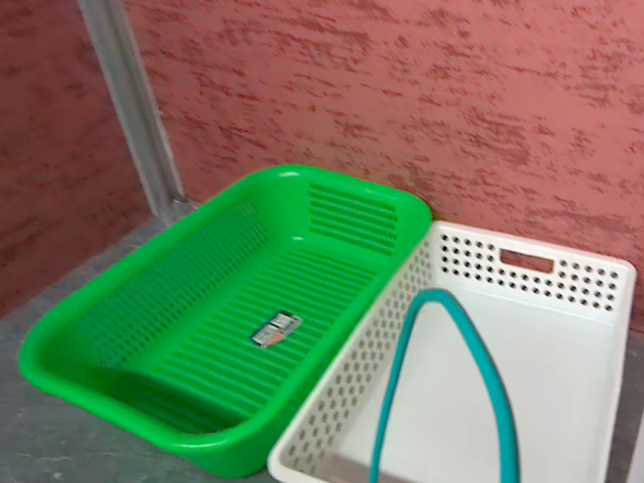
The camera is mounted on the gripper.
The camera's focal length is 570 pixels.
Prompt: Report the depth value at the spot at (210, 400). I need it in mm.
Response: 641

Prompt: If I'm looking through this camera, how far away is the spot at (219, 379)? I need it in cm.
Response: 66.0

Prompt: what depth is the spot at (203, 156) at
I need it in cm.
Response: 93.3

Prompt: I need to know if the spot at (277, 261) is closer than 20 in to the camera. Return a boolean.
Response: False

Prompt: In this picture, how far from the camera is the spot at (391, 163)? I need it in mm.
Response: 711

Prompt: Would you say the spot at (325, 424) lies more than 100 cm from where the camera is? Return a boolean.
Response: False

